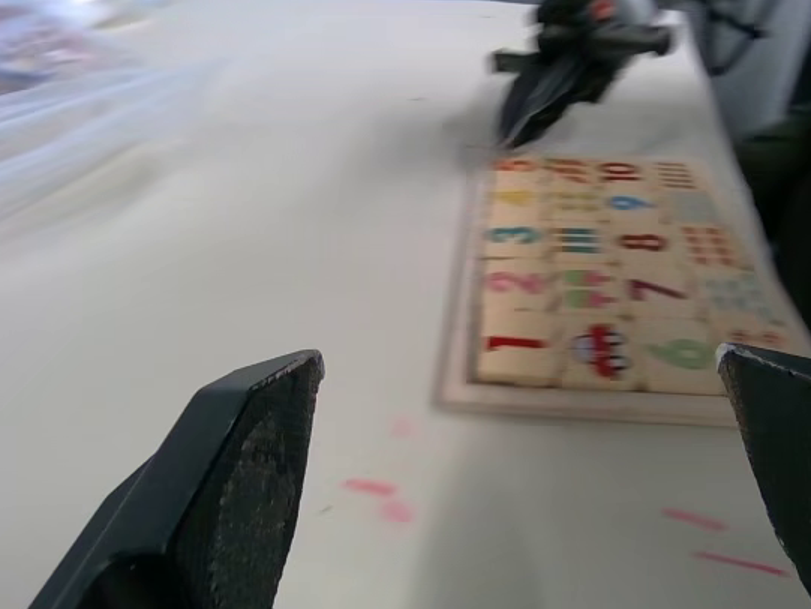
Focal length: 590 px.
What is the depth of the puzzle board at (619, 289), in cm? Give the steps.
True size ≈ 12.9 cm
Edges: (461, 279), (786, 300)
Apparent size = √((786 − 461)² + (300 − 279)²) = 326 px
Distance from the camera = focal length × true size ÷ apparent size = 590 × 12.9 ÷ 326 = 23.3 cm
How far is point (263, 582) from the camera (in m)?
0.07
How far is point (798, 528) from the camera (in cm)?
7.8
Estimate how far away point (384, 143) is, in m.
0.36
